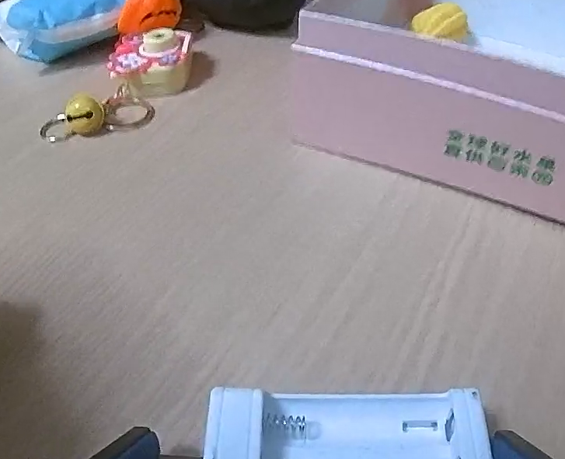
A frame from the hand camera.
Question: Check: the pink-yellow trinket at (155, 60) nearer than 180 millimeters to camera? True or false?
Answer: false

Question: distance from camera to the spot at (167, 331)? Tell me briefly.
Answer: Roughly 191 millimeters.

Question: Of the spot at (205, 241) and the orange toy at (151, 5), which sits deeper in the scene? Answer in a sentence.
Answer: The orange toy at (151, 5) is farther.

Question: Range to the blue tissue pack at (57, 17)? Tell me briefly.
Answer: About 312 millimeters from the camera.

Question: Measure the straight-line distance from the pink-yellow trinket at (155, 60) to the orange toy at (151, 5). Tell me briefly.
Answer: Approximately 54 millimeters.

